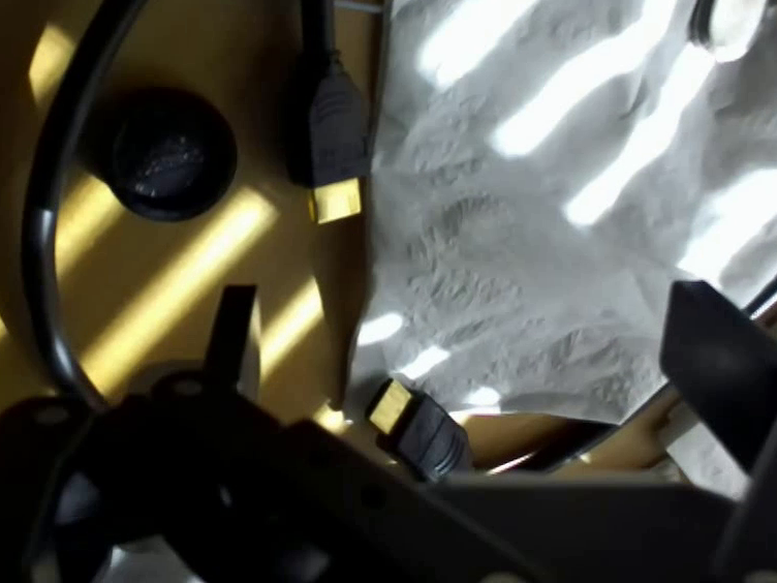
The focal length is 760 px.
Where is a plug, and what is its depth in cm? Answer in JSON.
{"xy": [325, 136], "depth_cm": 17.8}
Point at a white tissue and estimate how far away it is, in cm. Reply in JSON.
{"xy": [605, 165], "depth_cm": 21.2}
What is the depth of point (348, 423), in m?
0.220
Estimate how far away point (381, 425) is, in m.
0.211
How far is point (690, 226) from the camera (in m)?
0.224
